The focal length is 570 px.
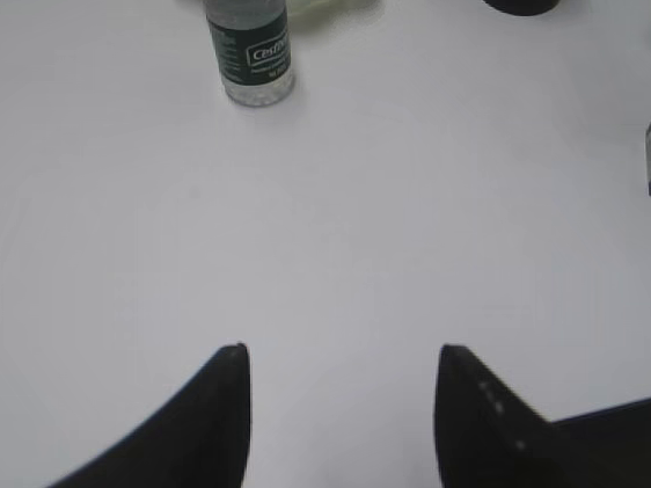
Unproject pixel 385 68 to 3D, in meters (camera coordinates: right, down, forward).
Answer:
(0.051, -0.149, 0.483)

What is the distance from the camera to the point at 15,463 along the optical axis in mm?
323

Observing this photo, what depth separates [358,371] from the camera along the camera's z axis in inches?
13.65

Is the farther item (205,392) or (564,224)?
(564,224)

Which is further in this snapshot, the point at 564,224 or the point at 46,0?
the point at 46,0

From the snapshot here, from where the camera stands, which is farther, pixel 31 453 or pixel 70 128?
pixel 70 128

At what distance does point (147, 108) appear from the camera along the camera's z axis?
0.464 m

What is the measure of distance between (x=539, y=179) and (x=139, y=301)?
0.295 m

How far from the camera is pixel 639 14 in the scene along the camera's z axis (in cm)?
51.4

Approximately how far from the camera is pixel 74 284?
14.99 inches

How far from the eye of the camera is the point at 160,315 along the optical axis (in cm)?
36.8

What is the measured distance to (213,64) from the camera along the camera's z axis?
1.605 feet

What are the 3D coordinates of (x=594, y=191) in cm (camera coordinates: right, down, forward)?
(19.5, -3.8, 41.4)

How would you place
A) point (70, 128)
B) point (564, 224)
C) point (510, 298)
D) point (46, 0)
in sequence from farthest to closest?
1. point (46, 0)
2. point (70, 128)
3. point (564, 224)
4. point (510, 298)

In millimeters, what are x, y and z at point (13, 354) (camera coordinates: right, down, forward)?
(-192, 68, 356)

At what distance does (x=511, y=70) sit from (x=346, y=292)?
0.252 m

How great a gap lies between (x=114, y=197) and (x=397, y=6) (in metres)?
0.309

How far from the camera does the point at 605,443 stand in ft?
1.068

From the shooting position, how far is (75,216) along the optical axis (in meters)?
0.409

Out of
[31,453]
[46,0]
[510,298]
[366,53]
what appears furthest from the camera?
[46,0]

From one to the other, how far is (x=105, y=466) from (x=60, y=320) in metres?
0.324

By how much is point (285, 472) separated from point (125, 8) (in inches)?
17.16

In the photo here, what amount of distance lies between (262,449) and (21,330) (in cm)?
17.2
